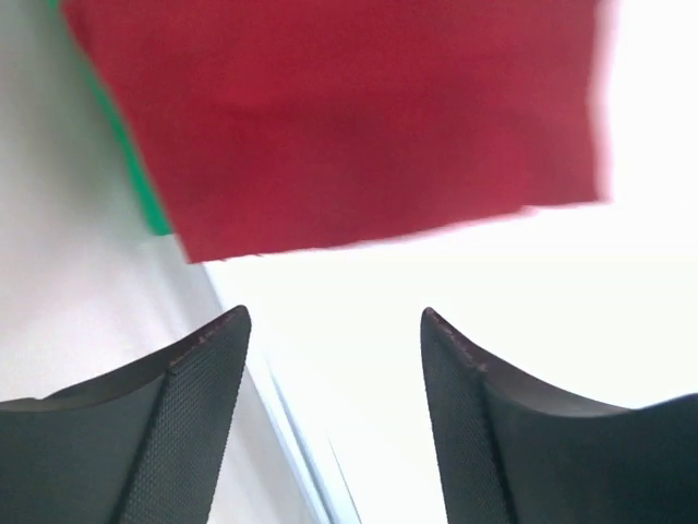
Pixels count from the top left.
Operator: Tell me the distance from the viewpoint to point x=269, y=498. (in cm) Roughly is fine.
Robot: The range from the camera to point x=269, y=498 is 36 cm.
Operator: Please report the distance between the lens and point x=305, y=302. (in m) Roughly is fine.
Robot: From the viewpoint of this photo, point x=305, y=302 is 0.34 m away.
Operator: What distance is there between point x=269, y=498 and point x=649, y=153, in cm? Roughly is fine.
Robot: Between point x=269, y=498 and point x=649, y=153, the distance is 40 cm.
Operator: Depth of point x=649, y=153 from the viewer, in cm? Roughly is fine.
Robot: The range from the camera to point x=649, y=153 is 29 cm.
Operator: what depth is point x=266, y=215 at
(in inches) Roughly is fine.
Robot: The z-distance from the camera to point x=266, y=215 is 10 in.
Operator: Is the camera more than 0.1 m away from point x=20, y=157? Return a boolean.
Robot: True
